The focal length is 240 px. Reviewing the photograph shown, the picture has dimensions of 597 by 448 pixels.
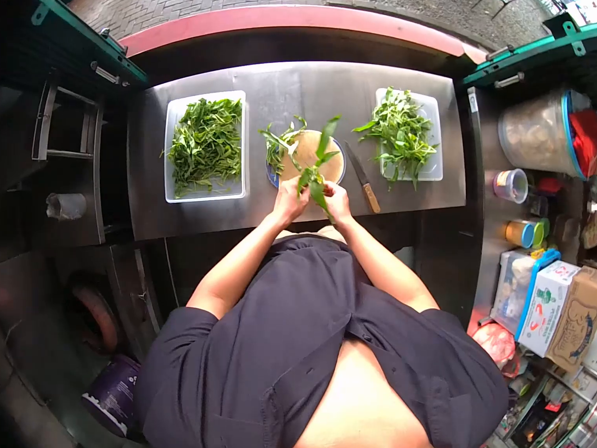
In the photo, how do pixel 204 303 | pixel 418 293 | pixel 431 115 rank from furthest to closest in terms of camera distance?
pixel 431 115, pixel 418 293, pixel 204 303

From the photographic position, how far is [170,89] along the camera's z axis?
0.70 meters

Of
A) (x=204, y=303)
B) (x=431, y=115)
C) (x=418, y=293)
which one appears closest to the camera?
(x=204, y=303)

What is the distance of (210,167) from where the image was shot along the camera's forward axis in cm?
75.5

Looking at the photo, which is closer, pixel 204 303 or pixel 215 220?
pixel 204 303

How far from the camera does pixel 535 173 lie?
2.400 ft

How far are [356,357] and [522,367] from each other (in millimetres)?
1644

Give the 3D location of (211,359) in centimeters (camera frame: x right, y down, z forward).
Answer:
(-8.9, 13.3, 20.1)

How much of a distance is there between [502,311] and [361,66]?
4.340 ft

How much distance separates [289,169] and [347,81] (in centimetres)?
39.6

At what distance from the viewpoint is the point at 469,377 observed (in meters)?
0.17

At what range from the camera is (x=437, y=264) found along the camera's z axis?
1.28 m

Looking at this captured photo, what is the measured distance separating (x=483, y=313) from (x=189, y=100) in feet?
5.39

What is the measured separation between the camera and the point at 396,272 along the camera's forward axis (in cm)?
46.0

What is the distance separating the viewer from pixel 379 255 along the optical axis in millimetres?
498

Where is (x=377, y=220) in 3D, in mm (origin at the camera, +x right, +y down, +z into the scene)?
(441, -21, 1302)

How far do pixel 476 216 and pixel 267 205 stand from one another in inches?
36.25

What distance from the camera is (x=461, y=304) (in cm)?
101.6

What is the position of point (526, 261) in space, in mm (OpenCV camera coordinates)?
(1031, 171, 714)

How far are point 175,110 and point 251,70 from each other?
303mm

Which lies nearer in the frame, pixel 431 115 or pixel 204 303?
pixel 204 303

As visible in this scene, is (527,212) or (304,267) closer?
(304,267)

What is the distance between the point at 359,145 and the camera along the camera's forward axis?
2.645 ft
